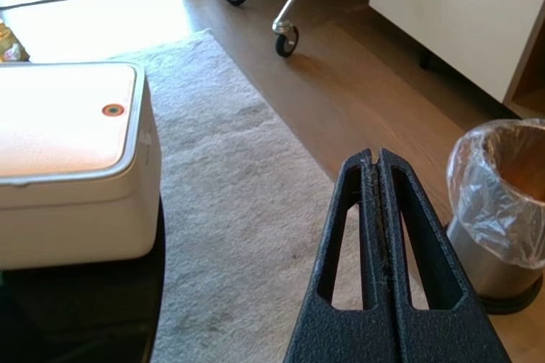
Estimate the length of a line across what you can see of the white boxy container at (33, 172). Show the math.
True size ≈ 17.4 cm
Opposite edges: (32, 64), (35, 267)
Size in pixels = √((35 − 32)² + (267 − 64)²) = 203 px
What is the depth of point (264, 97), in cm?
134.0
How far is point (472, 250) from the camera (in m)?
0.864
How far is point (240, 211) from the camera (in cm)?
103.7
